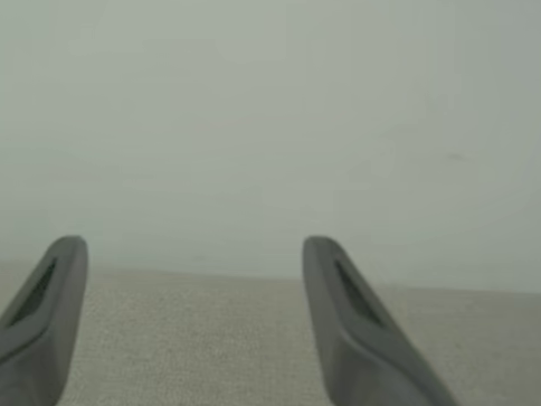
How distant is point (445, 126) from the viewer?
58.5 cm

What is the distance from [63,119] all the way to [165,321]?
32.0 centimetres

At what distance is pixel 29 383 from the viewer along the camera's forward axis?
0.240 feet

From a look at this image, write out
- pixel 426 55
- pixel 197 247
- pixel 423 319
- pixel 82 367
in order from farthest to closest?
pixel 197 247 → pixel 426 55 → pixel 423 319 → pixel 82 367

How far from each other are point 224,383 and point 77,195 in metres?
0.382

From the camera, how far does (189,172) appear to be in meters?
0.617

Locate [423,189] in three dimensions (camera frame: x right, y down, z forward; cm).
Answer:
(15.8, -1.5, 60.8)

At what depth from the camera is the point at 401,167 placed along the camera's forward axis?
0.602 meters

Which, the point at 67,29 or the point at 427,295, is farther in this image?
the point at 67,29

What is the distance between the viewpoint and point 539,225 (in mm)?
613

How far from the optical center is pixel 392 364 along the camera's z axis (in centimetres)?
8.1

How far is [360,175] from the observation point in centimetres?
60.8

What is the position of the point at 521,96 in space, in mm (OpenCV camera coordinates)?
(240, -103, 571)

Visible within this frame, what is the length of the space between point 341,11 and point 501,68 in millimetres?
162

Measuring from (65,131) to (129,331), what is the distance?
0.317 m

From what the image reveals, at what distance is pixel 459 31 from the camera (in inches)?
21.79

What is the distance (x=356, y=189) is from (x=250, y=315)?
0.806 feet

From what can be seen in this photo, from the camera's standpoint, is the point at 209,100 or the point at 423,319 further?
the point at 209,100

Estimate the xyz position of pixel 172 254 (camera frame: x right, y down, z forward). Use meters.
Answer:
(-0.119, 0.061, 0.653)

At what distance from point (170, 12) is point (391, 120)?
0.252 meters

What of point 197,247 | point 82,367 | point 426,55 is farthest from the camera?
point 197,247

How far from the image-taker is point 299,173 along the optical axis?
0.610 meters
